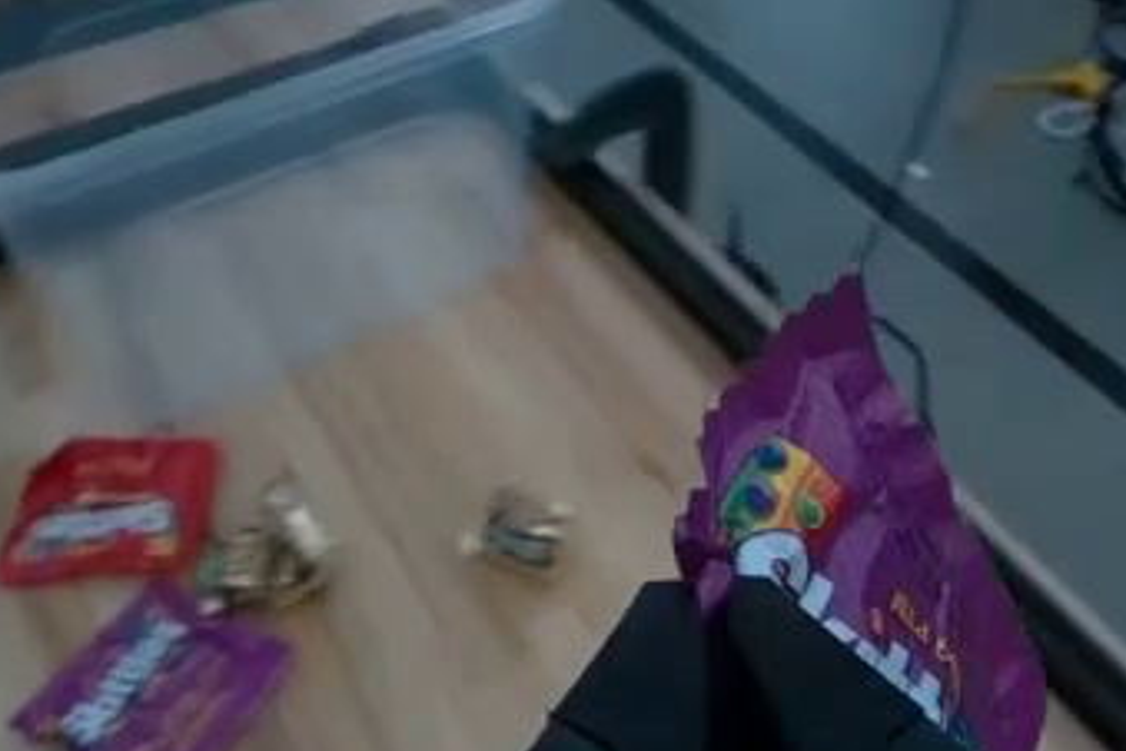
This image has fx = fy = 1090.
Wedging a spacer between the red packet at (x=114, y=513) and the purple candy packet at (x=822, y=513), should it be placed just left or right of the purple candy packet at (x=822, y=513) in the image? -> Left.
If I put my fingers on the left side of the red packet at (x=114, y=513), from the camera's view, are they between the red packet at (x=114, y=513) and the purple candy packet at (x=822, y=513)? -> No.
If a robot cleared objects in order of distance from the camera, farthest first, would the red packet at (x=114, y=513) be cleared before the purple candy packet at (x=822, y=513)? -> Yes.
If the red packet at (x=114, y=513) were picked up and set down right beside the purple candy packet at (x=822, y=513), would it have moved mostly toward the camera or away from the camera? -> Toward the camera.
